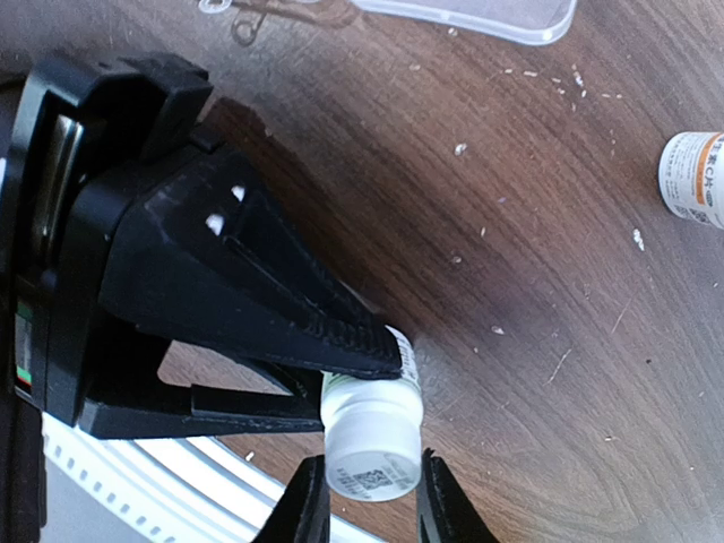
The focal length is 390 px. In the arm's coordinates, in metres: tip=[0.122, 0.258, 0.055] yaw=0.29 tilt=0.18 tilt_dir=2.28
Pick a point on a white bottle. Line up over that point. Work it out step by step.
White bottle: pixel (370, 417)
Where the gripper would land: (373, 474)
Error right in the picture ≈ -0.001 m
Error up in the picture ≈ 0.019 m
Picture right, in the arm's axes = (cos(yaw), sin(yaw)) = (cos(0.29), sin(0.29)) = (0.958, 0.286)
Picture up, in the arm's axes = (-sin(yaw), cos(yaw)) = (-0.286, 0.958)
Move = error right * picture right + error up * picture up = -0.001 * (0.958, 0.286) + 0.019 * (-0.286, 0.958) = (-0.006, 0.018) m
New position = tip + move = (0.122, 0.258) + (-0.006, 0.018) = (0.116, 0.276) m
Distance to move = sqrt((-0.006)^2 + 0.018^2) = 0.019 m
Lined up before moving (within 0.02 m)? 0.019 < 0.02, so yes
